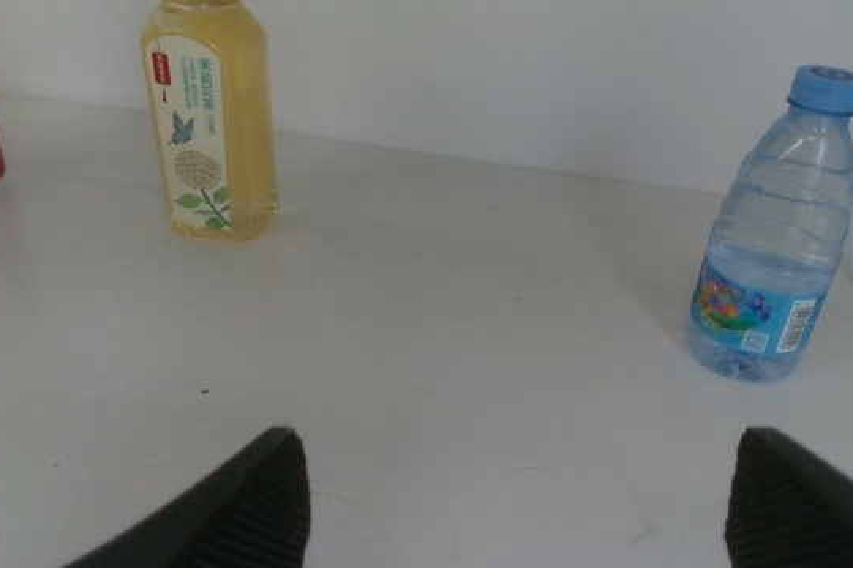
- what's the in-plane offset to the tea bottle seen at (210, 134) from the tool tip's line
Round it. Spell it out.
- left by seventeen centimetres and up by one centimetre
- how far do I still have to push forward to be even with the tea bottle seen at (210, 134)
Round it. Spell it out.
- thirty-two centimetres
